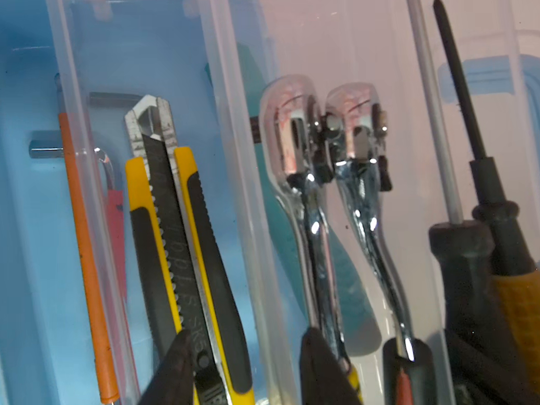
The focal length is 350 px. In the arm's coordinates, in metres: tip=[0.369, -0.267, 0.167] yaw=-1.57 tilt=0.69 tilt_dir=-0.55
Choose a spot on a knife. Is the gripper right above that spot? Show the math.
Knife: at (173, 226)
Spot straight below the gripper: (204, 318)
Offset right in the image ≈ -0.011 m
Offset up in the image ≈ 0.030 m
Image right, in the arm's axes = (cos(yaw), sin(yaw)) = (cos(-1.57), sin(-1.57)) = (0.001, -1.000)
Image up, in the arm's axes = (-sin(yaw), cos(yaw)) = (1.000, 0.001)
Move = offset right × image right + offset up × image up = -0.011 × (0.001, -1.000) + 0.030 × (1.000, 0.001) = (0.030, 0.011) m
Target = tip + move = (0.369, -0.267) + (0.030, 0.011) = (0.399, -0.256) m
Length of the move = √(0.030² + 0.011²) = 0.032 m
Lined up (within 0.02 m)? 0.032 ≥ 0.02, so no
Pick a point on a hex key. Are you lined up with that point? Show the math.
Hex key: at (49, 149)
Spot straight below the gripper: (204, 318)
Offset right in the image ≈ -0.062 m
Offset up in the image ≈ 0.067 m
Image right, in the arm's axes = (cos(yaw), sin(yaw)) = (cos(-1.57), sin(-1.57)) = (0.001, -1.000)
Image up, in the arm's axes = (-sin(yaw), cos(yaw)) = (1.000, 0.001)
Move = offset right × image right + offset up × image up = -0.062 × (0.001, -1.000) + 0.067 × (1.000, 0.001) = (0.067, 0.062) m
Target = tip + move = (0.369, -0.267) + (0.067, 0.062) = (0.436, -0.205) m
Length of the move = √(0.067² + 0.062²) = 0.091 m
Lined up (within 0.02 m)? 0.091 ≥ 0.02, so no
